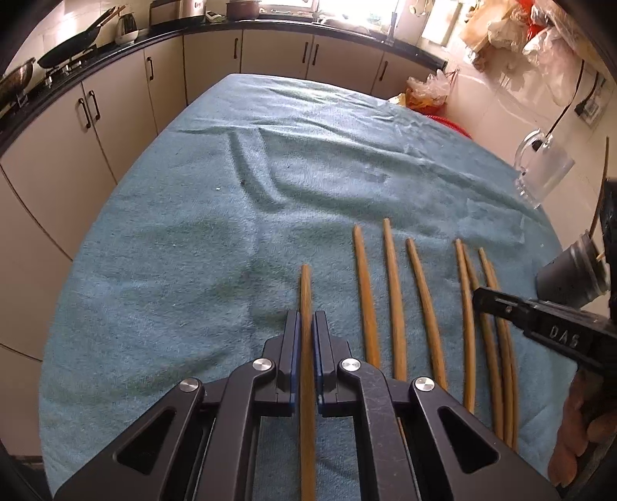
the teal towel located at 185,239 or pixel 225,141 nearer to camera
The teal towel located at 185,239.
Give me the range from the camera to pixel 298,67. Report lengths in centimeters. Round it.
~95 cm.
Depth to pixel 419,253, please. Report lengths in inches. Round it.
~7 in.
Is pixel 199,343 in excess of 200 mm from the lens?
No.
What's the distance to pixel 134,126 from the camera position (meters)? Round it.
~0.73 m.
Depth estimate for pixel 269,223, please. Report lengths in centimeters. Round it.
~16 cm.
